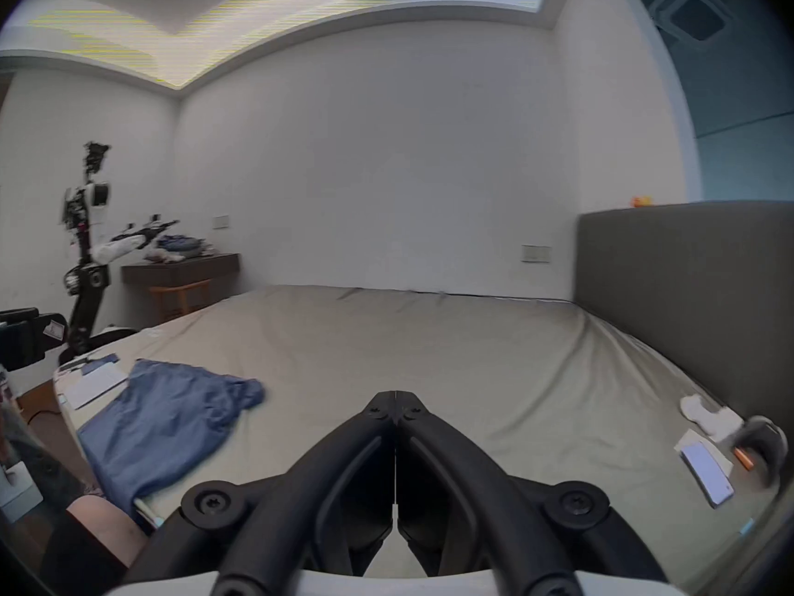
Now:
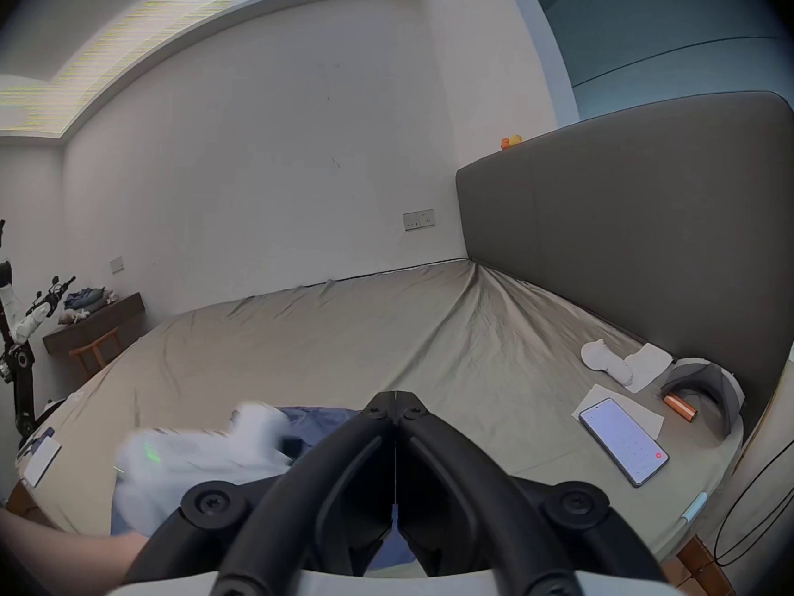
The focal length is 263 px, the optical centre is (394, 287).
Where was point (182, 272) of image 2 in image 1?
[291, 248]
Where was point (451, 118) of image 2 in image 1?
[580, 163]
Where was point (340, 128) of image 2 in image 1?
[479, 150]
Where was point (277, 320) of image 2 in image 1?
[395, 318]
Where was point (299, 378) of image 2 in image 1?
[437, 379]
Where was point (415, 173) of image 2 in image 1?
[541, 210]
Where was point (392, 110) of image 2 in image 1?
[529, 144]
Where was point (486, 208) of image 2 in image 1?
[607, 259]
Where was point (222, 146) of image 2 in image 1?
[360, 139]
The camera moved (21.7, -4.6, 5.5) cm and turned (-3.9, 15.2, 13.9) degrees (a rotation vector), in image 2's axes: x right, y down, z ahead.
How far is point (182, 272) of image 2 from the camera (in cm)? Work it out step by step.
In image 1: (291, 248)
Lens distortion: too large to triangulate
Depth ~ 132.1 cm
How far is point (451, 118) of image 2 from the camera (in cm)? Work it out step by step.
In image 1: (580, 163)
Lens distortion: too large to triangulate
Depth ~ 130.8 cm
